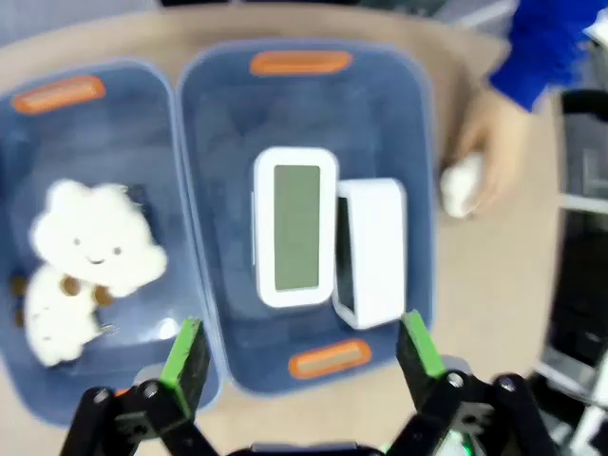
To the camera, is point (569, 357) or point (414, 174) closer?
point (414, 174)

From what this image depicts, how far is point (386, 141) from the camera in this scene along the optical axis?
33.4cm

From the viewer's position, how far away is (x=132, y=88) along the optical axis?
0.802 feet

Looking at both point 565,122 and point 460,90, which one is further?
point 565,122

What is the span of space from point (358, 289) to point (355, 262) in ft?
0.079

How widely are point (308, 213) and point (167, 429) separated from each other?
0.229 m

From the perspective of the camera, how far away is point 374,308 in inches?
11.81

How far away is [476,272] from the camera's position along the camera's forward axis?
17.53 inches

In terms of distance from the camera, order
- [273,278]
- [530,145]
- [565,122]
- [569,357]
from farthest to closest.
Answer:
[569,357]
[565,122]
[530,145]
[273,278]

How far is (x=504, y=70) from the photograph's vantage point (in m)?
0.300

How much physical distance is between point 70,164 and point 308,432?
422 mm

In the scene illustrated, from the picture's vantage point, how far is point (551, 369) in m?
1.890

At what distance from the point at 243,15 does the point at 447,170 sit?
0.291 metres

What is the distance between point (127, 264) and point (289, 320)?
18.5 centimetres

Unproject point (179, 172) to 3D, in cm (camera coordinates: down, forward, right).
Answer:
(-4.1, 22.1, -8.5)

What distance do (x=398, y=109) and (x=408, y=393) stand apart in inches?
15.05

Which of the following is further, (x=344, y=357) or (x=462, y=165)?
(x=462, y=165)

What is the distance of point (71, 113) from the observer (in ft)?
0.828

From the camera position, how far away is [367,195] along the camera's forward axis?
285 millimetres

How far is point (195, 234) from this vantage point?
0.765 ft

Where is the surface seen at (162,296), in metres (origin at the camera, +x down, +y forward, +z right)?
(0.063, 0.319, -0.139)

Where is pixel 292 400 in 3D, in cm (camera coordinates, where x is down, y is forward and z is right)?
(20.5, 38.9, -1.4)

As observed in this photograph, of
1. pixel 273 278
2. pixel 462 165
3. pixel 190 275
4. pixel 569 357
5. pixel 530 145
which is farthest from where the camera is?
pixel 569 357
